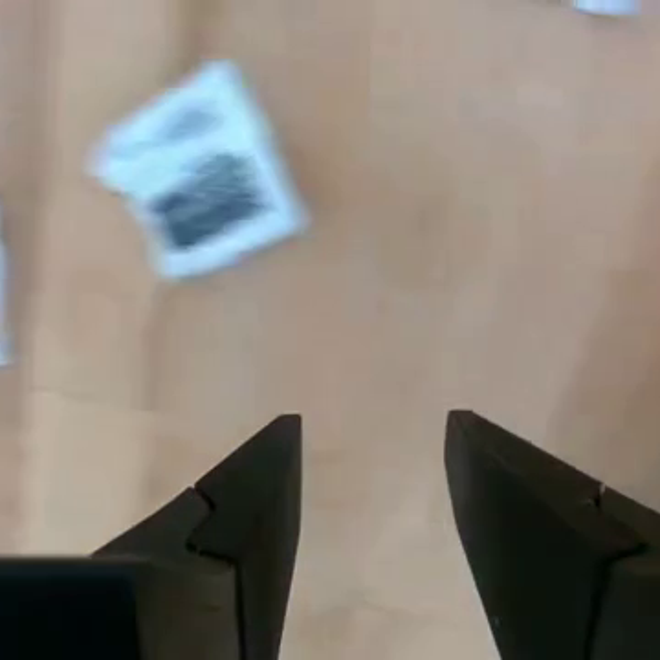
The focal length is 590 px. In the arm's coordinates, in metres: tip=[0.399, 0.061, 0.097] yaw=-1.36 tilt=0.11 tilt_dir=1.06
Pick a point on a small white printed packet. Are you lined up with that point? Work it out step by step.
Small white printed packet: pixel (187, 158)
Where the gripper would land: (368, 309)
Gap right in the picture ~ -0.057 m
Gap up in the picture ~ 0.048 m
Picture right, in the arm's axes = (cos(yaw), sin(yaw)) = (cos(-1.36), sin(-1.36)) = (0.209, -0.978)
Picture up, in the arm's axes = (-sin(yaw), cos(yaw)) = (0.978, 0.209)
Move = gap right * picture right + gap up * picture up = -0.057 * (0.209, -0.978) + 0.048 * (0.978, 0.209) = (0.035, 0.066) m
New position = tip + move = (0.399, 0.061) + (0.035, 0.066) = (0.434, 0.127) m
Distance to move = sqrt(0.035**2 + 0.066**2) = 0.075 m
Lined up (within 0.02 m)? 0.075 >= 0.02, so no
